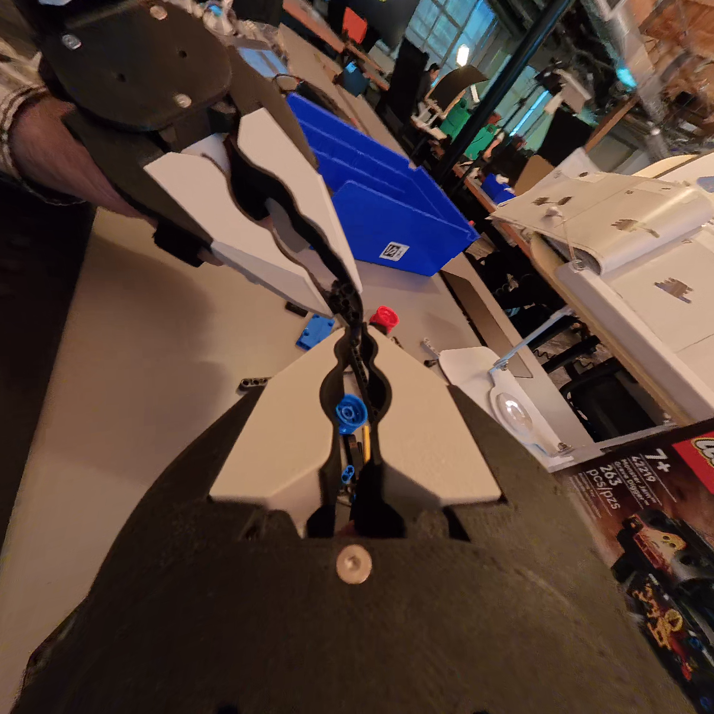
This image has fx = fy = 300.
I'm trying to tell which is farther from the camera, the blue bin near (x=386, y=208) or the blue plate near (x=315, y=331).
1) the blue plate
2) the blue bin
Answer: 2) the blue bin
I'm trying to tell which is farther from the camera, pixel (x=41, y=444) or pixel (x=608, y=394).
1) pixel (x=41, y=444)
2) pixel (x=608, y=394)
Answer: 2) pixel (x=608, y=394)
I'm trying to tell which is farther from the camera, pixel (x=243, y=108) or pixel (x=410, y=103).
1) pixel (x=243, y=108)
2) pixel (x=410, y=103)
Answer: 2) pixel (x=410, y=103)
